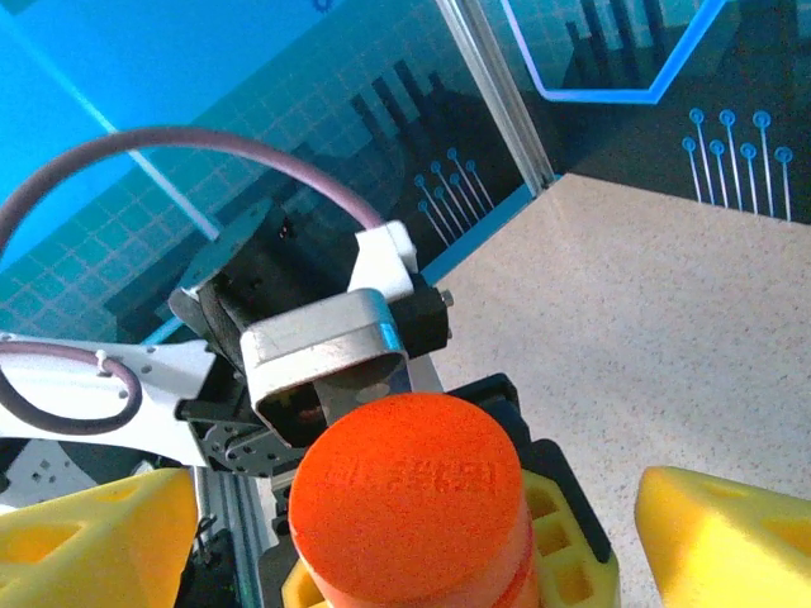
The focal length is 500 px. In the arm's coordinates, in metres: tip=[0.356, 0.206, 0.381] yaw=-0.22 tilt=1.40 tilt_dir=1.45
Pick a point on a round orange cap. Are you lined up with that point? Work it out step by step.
Round orange cap: pixel (406, 487)
Where the gripper would land if lowered vertically: (434, 513)
Error right in the image ≈ -0.005 m
Error up in the image ≈ 0.006 m
Image right, in the arm's axes = (cos(yaw), sin(yaw)) = (cos(-0.22), sin(-0.22)) = (0.976, -0.218)
Image up, in the arm's axes = (-sin(yaw), cos(yaw)) = (0.218, 0.976)
Move = error right × image right + error up × image up = -0.005 × (0.976, -0.218) + 0.006 × (0.218, 0.976) = (-0.004, 0.007) m
Goal = tip + move = (0.356, 0.206) + (-0.004, 0.007) = (0.352, 0.213) m
Distance to move = √((-0.004)² + 0.007²) = 0.008 m
Lined up (within 0.02 m)? 0.008 < 0.02, so yes
